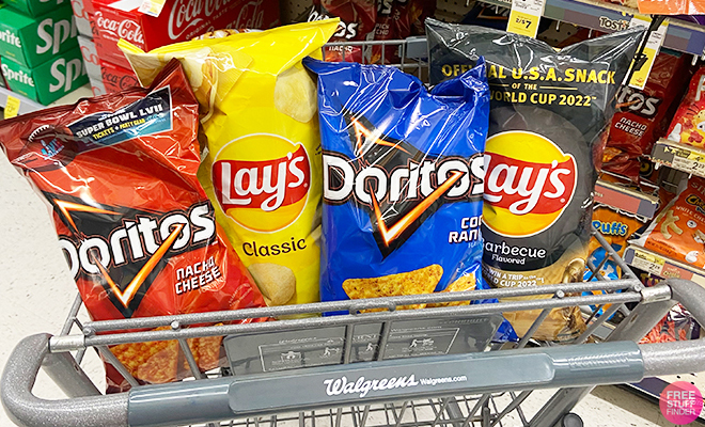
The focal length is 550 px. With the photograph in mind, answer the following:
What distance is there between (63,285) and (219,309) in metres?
1.22

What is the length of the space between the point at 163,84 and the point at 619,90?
671 millimetres

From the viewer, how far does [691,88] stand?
1.27 metres

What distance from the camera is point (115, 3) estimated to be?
1.64 m

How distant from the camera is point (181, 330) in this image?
2.04ft

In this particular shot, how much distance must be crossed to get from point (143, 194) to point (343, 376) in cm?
37

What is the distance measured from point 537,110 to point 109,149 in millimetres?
607

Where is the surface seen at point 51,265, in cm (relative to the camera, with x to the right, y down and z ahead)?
(-101, 17, 183)

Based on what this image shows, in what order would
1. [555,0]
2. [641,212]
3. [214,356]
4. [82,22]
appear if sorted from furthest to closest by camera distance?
1. [82,22]
2. [641,212]
3. [555,0]
4. [214,356]

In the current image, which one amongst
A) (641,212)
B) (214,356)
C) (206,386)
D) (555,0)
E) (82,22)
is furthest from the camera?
(82,22)

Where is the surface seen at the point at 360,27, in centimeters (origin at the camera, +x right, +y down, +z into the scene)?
(2, -50, 147)

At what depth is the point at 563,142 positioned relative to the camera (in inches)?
32.2

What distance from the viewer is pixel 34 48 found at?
2.15 metres

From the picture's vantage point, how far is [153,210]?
0.73 meters

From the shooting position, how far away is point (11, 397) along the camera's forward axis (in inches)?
21.4

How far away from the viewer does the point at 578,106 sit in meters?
0.80

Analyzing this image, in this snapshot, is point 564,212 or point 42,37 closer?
point 564,212

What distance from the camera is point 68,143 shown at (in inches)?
28.5

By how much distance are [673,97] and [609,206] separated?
1.01 ft

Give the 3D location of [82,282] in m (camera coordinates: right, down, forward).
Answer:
(-0.35, 0.09, 0.71)

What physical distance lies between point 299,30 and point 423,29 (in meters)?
0.79

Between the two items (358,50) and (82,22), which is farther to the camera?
(82,22)

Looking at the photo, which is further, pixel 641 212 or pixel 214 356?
pixel 641 212
